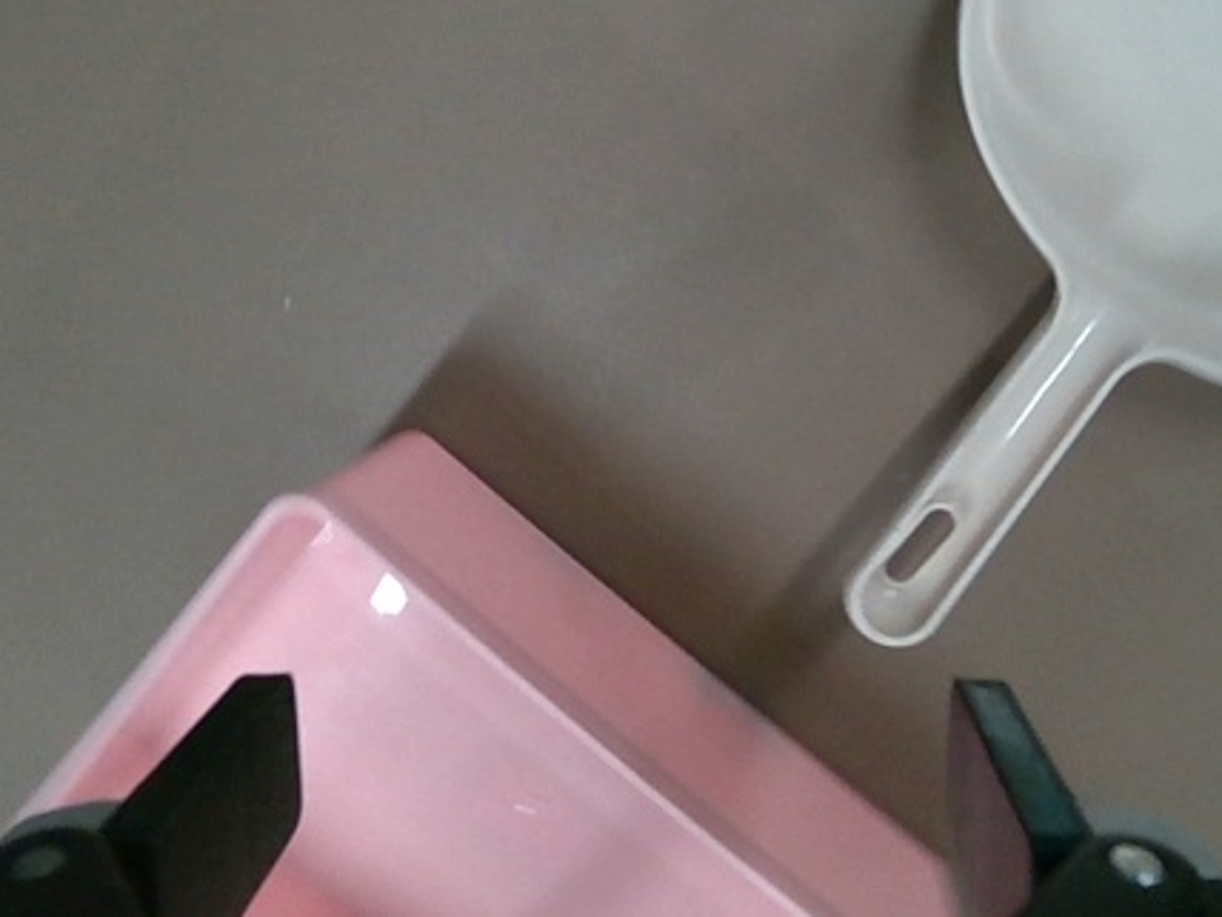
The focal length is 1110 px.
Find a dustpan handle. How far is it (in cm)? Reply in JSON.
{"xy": [1069, 364], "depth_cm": 36.3}
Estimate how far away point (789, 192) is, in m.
0.42
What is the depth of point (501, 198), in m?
0.43
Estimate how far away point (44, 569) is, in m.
0.49
